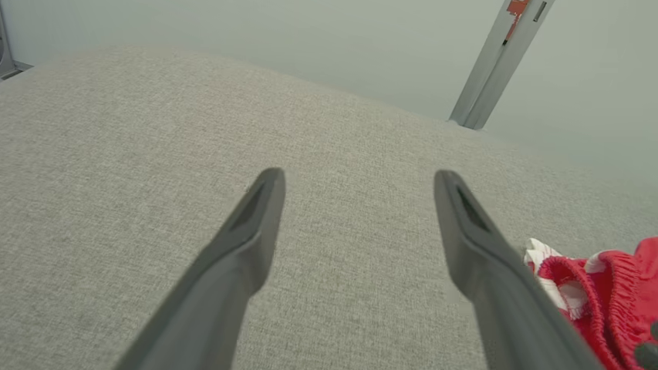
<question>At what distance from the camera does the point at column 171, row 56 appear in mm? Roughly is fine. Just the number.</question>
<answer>423</answer>
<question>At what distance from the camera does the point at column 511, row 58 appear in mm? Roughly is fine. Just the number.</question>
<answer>663</answer>
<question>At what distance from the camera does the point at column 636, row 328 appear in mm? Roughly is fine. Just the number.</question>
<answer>202</answer>
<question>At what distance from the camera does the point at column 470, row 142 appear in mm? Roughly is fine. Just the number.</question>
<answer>412</answer>
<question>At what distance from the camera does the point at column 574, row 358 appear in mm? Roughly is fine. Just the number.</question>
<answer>58</answer>
